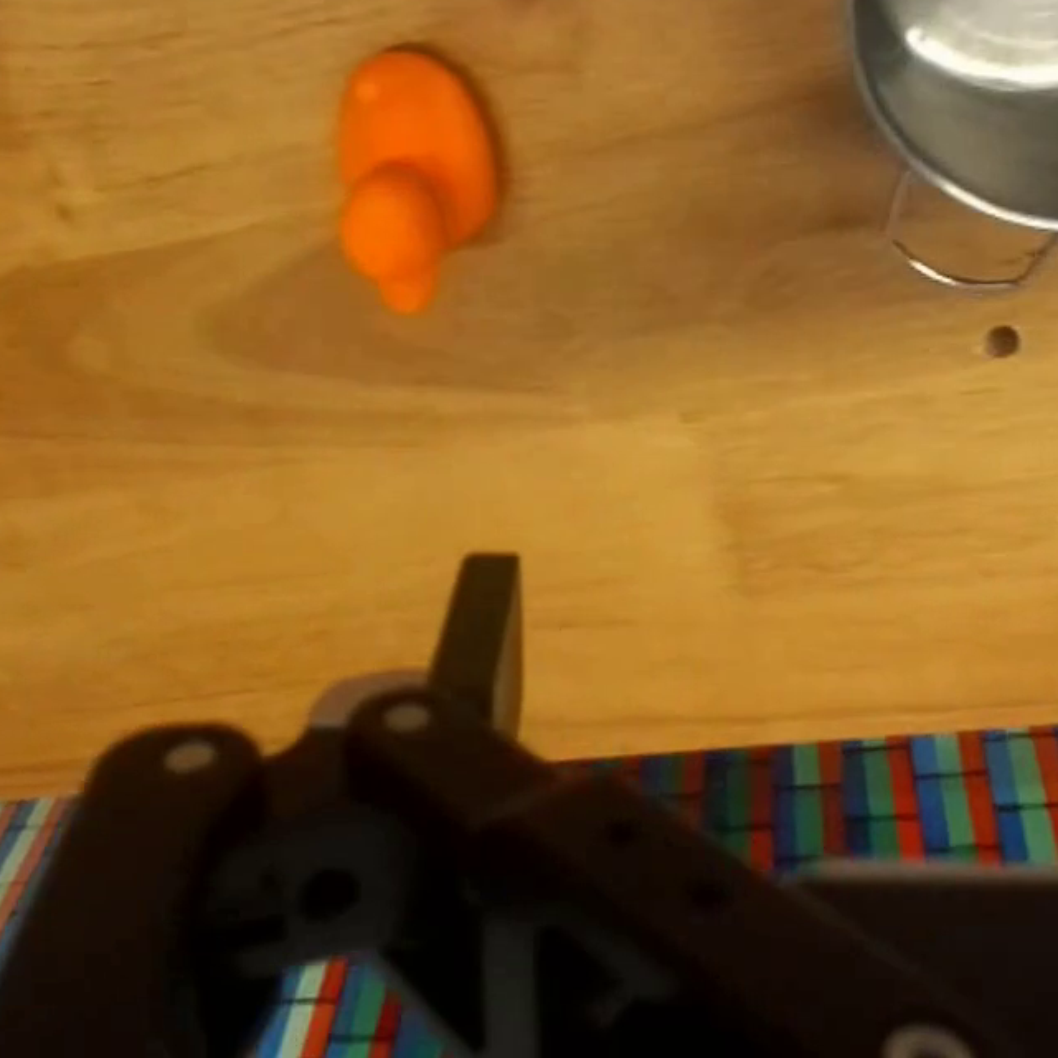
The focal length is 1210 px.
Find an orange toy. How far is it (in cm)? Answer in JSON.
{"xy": [418, 144], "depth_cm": 27.5}
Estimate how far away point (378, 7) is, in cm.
28.3
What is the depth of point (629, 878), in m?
0.086
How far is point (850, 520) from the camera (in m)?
0.361
